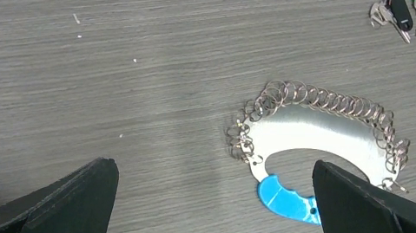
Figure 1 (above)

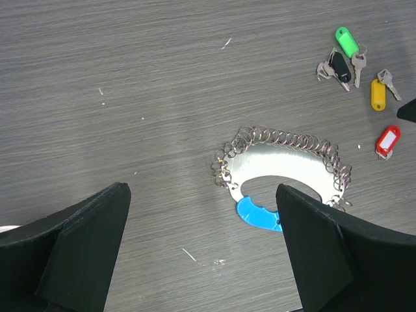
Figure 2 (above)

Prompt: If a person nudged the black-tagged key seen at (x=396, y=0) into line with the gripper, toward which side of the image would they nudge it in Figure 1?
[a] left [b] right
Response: a

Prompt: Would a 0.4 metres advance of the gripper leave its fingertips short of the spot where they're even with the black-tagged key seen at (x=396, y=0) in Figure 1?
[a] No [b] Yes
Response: a

